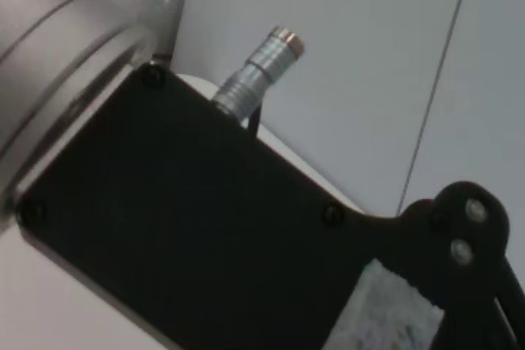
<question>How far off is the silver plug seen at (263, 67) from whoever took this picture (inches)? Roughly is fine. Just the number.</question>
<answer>7</answer>
